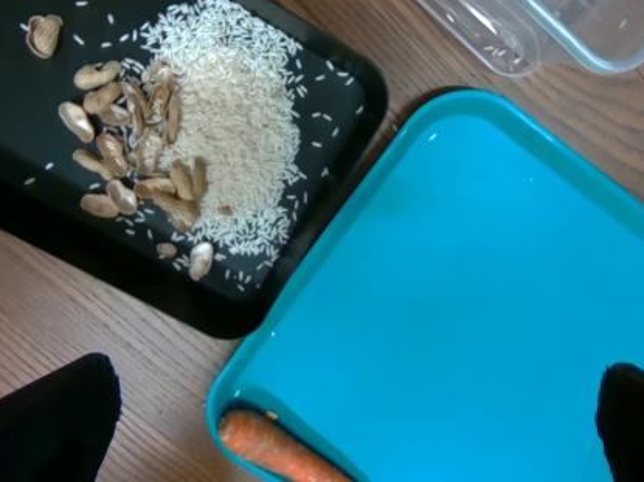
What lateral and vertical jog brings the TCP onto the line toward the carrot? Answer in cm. 6.8 cm to the left and 21.5 cm down.
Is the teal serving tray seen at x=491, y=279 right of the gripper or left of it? It's right for the teal serving tray.
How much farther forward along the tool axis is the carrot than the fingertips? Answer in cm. I'd say 15.8 cm.
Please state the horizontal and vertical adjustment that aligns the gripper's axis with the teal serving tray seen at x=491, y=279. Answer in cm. It's 8.9 cm to the right and 12.4 cm down in the gripper's frame.
